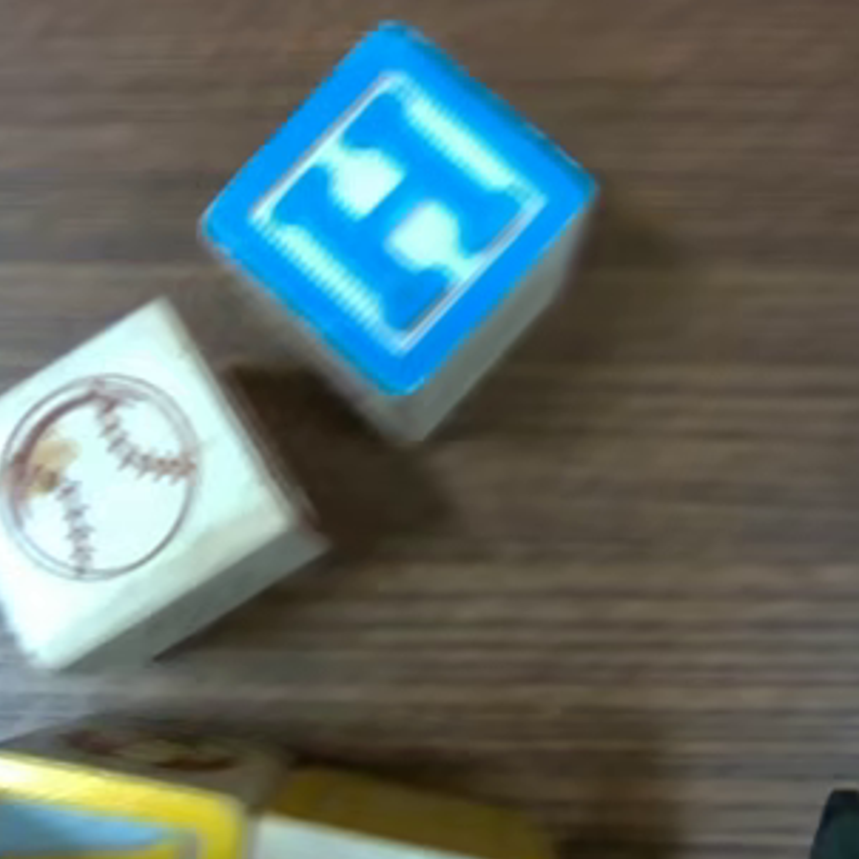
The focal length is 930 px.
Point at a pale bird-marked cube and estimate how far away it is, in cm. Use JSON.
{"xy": [393, 223], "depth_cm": 9.7}
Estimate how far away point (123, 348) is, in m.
0.098
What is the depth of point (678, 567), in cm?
12.0
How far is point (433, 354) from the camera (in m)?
0.095
